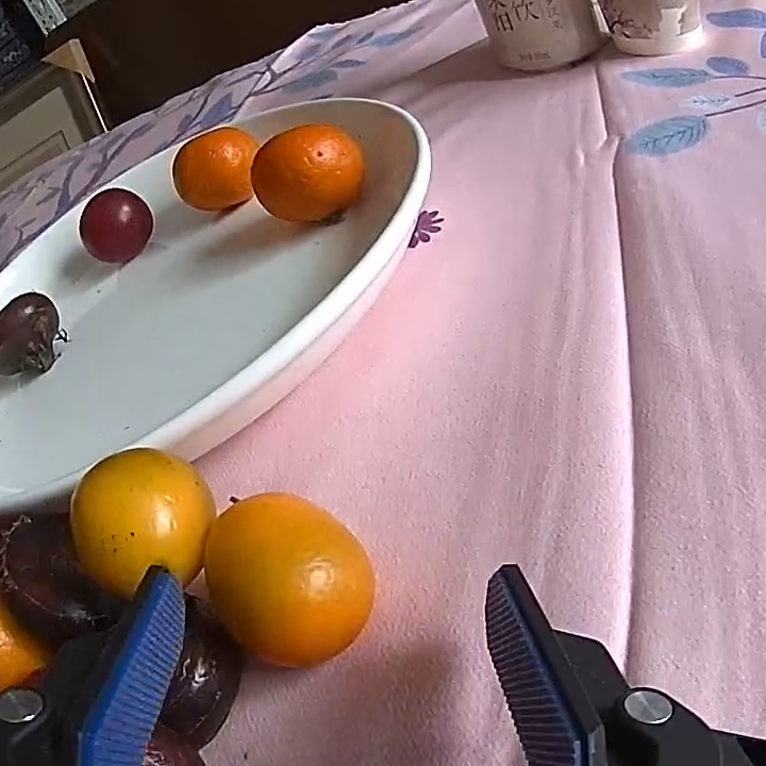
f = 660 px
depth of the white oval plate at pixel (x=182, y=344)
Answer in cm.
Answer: about 25.1 cm
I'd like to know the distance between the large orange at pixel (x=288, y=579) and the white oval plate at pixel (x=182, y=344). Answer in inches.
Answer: about 5.7 in
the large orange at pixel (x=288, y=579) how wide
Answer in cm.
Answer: about 4.0 cm
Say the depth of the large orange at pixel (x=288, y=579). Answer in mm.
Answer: about 131 mm
